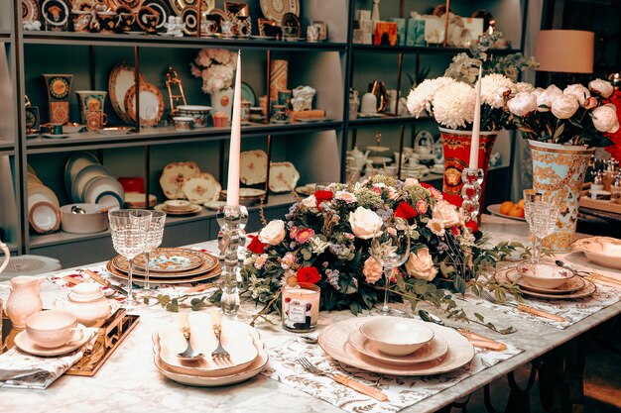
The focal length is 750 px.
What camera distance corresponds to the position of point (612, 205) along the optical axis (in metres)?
3.70

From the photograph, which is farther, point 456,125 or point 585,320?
point 456,125

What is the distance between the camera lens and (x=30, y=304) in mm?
1489

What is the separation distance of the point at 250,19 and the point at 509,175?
2497 millimetres

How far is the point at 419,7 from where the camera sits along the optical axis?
4941 millimetres

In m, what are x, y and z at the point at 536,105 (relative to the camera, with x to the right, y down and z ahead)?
(0.67, -0.30, 2.22)

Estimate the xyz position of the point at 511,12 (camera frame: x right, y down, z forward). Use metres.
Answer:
(1.43, -1.39, 5.35)

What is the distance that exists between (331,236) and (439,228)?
0.30m

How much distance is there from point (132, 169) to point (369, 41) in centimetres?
155

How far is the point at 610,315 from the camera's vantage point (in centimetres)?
179

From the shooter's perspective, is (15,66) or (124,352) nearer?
(124,352)

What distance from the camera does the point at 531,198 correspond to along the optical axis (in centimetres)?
212

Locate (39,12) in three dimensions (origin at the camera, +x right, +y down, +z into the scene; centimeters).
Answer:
(-111, -80, 307)

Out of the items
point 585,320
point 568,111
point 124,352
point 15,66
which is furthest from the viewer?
point 15,66

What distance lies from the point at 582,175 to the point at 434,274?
2.50 feet

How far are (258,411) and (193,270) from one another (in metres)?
0.73

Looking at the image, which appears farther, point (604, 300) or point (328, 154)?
point (328, 154)

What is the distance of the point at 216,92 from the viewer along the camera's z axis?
12.6 feet

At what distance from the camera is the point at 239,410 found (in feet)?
3.96

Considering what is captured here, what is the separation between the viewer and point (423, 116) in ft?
16.1

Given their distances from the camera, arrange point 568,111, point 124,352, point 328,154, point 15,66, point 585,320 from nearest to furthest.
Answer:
point 124,352 → point 585,320 → point 568,111 → point 15,66 → point 328,154

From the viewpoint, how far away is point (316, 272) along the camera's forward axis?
162 centimetres

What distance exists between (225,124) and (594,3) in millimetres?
3060
